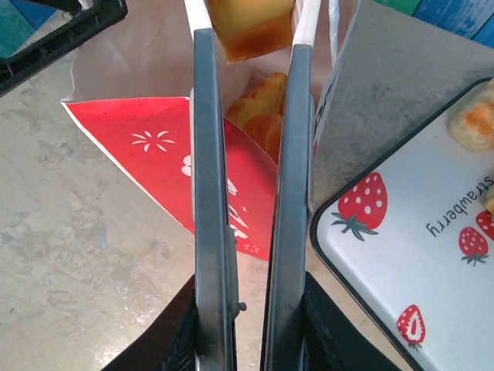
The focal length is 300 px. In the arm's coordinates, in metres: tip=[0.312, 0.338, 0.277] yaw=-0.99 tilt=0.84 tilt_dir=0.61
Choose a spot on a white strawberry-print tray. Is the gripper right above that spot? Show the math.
White strawberry-print tray: pixel (417, 255)
Going straight down, the gripper lands at: (260, 293)
Error right in the image: about 0.182 m
Error up in the image: about 0.040 m
Image right, in the arm's axes = (cos(yaw), sin(yaw)) = (cos(-0.99), sin(-0.99)) = (0.549, -0.836)
Image up, in the arm's axes = (-sin(yaw), cos(yaw)) = (0.836, 0.549)
Move = error right * image right + error up * image up = 0.182 * (0.549, -0.836) + 0.040 * (0.836, 0.549) = (0.133, -0.130) m
New position = tip + move = (0.312, 0.338) + (0.133, -0.130) = (0.445, 0.208) m
Length of the move = sqrt(0.133^2 + (-0.130)^2) = 0.186 m
Lined up (within 0.02 m)? 0.186 >= 0.02, so no
